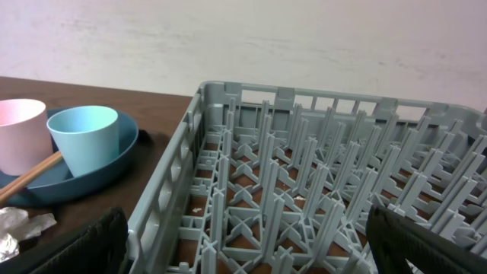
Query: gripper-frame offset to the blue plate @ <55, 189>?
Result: left 20.1 centimetres, down 9.0 centimetres and forward 14.2 centimetres
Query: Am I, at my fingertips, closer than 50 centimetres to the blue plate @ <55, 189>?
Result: yes
